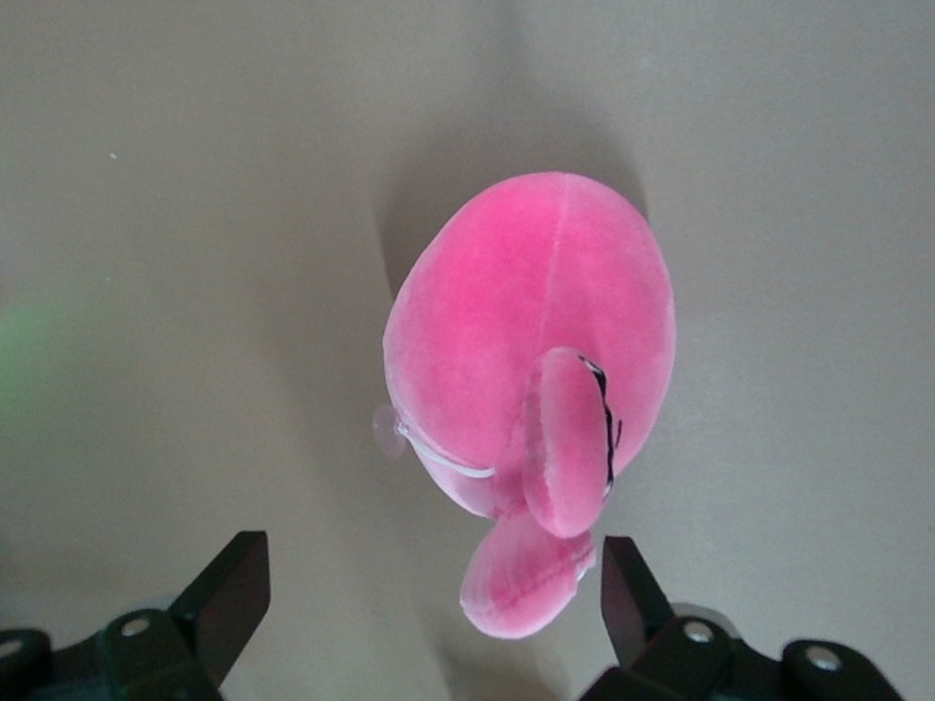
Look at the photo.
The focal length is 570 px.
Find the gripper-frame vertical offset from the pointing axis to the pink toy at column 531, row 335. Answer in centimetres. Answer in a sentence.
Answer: In the end effector's frame, the vertical correction needed to align with the pink toy at column 531, row 335 is 6.5cm up.
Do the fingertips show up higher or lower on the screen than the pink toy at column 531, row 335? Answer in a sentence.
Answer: The fingertips are lower in the image.
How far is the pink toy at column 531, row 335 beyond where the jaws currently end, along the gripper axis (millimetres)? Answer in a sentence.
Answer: Projected onto the approach axis, the distance from the fingertips to the pink toy at column 531, row 335 comes to 62mm.
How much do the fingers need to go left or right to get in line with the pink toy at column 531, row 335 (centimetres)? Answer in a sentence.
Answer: Relative to the jaws, the side-to-side position of the pink toy at column 531, row 335 is 3.3cm right.
